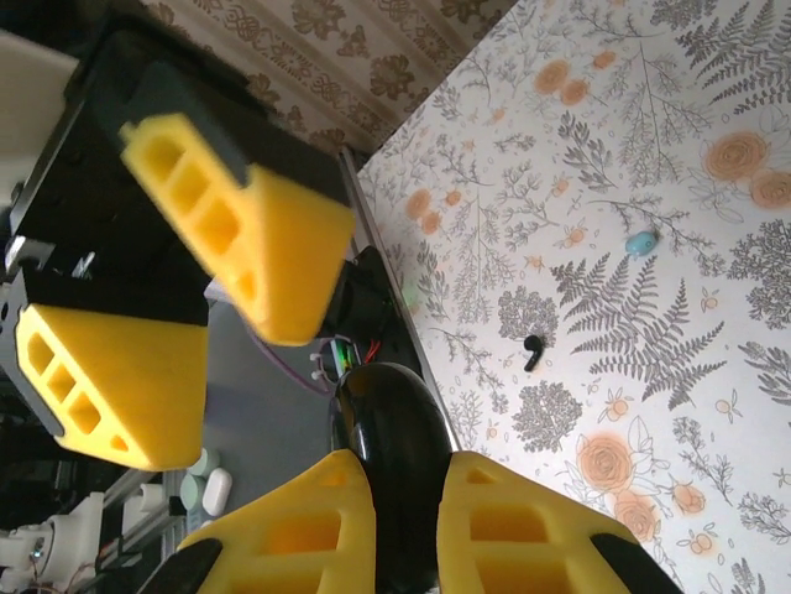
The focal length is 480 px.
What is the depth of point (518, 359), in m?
0.439
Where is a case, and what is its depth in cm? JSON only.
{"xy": [393, 427], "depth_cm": 8.8}
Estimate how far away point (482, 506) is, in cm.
7.1
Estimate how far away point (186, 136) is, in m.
0.110
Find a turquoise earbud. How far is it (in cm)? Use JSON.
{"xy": [640, 243], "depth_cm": 38.2}
